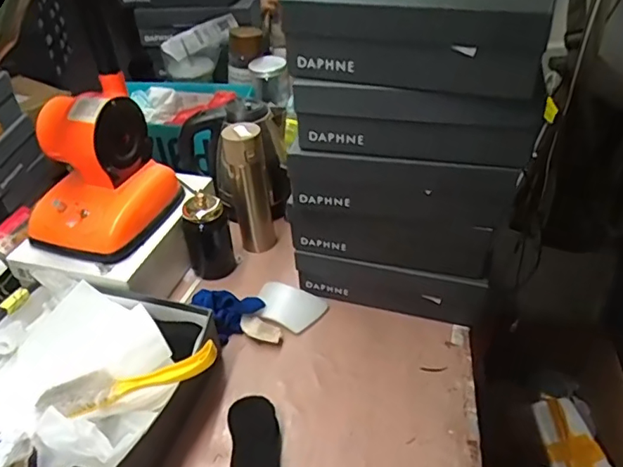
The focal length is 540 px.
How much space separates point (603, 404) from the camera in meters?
1.22

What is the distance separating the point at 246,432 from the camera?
0.69 metres

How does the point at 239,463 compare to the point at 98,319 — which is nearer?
the point at 239,463

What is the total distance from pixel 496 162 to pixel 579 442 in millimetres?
713

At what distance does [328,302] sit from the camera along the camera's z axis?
34.82 inches

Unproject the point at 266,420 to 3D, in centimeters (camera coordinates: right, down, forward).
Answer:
(-6.0, 24.6, 70.9)

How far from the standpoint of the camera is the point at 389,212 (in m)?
0.74

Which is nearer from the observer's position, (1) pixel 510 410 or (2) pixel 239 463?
(2) pixel 239 463

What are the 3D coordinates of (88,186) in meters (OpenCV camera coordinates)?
(-0.348, -0.074, 0.843)

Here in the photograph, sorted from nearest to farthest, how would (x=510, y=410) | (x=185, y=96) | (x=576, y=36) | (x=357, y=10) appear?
(x=357, y=10) → (x=576, y=36) → (x=510, y=410) → (x=185, y=96)

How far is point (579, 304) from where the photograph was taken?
115.8 centimetres

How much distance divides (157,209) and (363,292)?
35.4 cm

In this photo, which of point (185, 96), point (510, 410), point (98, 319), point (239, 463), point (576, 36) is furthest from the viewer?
point (185, 96)

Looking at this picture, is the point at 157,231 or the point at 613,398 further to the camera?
the point at 613,398

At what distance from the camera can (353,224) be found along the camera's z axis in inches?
30.32

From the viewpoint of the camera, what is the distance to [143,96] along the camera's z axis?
1.25m

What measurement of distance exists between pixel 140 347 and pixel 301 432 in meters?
0.25

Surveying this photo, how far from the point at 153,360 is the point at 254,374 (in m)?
0.14

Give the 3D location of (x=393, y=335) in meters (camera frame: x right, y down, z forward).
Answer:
(0.126, 0.158, 0.834)

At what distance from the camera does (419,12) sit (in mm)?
552

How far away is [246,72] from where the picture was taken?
1.24m

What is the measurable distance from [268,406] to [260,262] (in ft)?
1.07

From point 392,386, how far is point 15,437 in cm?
46.6
